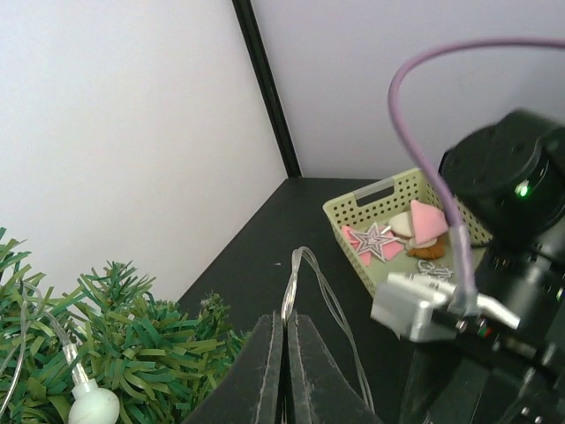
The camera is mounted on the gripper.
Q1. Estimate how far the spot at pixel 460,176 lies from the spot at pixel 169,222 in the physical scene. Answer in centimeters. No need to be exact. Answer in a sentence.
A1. The actual distance between the spot at pixel 169,222 and the spot at pixel 460,176 is close to 55 cm.

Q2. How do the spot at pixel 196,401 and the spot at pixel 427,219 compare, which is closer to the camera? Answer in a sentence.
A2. Between the spot at pixel 196,401 and the spot at pixel 427,219, the one that comes first in depth is the spot at pixel 196,401.

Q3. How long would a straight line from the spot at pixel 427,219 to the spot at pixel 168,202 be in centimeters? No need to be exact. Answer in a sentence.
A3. The spot at pixel 427,219 and the spot at pixel 168,202 are 48 cm apart.

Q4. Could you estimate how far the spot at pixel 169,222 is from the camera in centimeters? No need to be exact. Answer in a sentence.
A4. The depth of the spot at pixel 169,222 is 66 cm.

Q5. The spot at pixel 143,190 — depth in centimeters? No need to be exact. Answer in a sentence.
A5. The distance between the lens and the spot at pixel 143,190 is 61 cm.

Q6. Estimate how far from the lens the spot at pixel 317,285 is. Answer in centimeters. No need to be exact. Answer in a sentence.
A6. Seen from the camera, the spot at pixel 317,285 lies at a depth of 60 cm.

